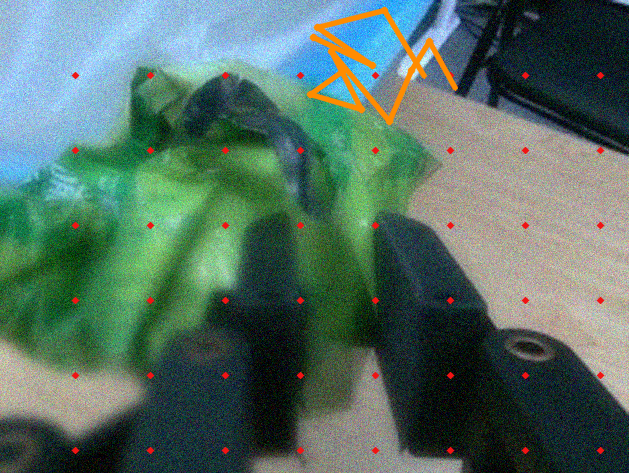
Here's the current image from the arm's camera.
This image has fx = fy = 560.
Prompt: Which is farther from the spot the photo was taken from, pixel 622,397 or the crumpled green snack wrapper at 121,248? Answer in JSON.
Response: {"estimate": "pixel 622,397"}

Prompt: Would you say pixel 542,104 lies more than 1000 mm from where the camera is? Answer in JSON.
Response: {"estimate": false}

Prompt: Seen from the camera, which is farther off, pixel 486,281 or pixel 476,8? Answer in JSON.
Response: {"estimate": "pixel 476,8"}

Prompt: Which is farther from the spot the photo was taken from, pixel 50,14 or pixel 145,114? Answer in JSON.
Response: {"estimate": "pixel 50,14"}

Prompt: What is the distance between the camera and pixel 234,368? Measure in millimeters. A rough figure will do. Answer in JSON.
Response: {"estimate_mm": 66}

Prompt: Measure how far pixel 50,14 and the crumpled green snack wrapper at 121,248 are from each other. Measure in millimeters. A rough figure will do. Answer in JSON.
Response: {"estimate_mm": 86}

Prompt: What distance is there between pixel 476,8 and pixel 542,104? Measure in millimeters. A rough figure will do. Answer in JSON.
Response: {"estimate_mm": 1232}

